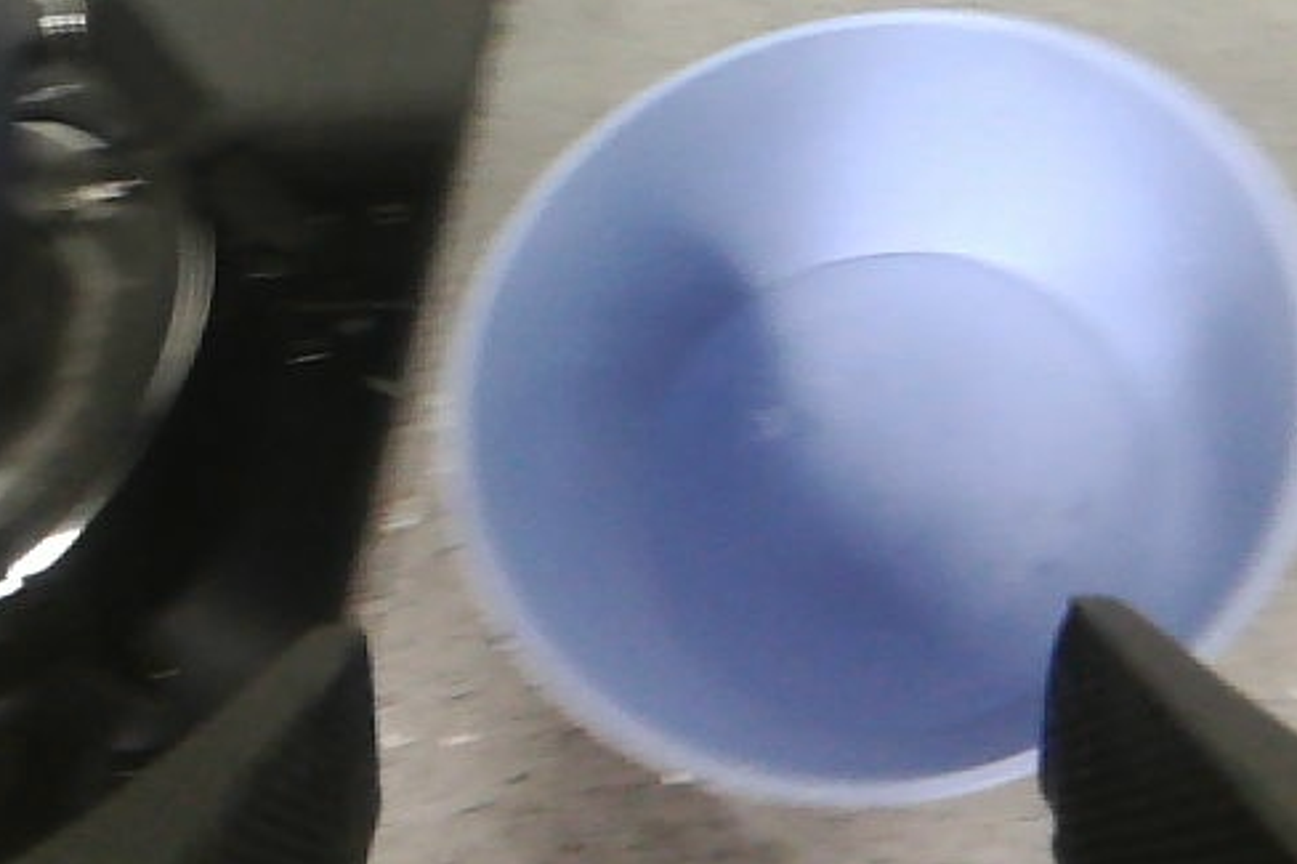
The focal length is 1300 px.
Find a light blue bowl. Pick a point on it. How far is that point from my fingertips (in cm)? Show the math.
Where the fingertips would meet: pixel (725, 705), depth ≈ 11.7 cm
Light blue bowl: pixel (915, 328), depth ≈ 28.6 cm
Ahead = object depth - fingertip depth = 28.6 - 11.7 = 16.9 cm
Right of the fingertips ≈ 4.3 cm
Down from the fingertips ≈ -3.7 cm
Distance = √(ahead² + right² + down²) = √(16.9² + 4.3² + (-3.7)²) = 17.8 cm
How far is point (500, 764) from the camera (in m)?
0.27
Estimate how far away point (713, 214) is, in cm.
28.5
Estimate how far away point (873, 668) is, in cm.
25.5
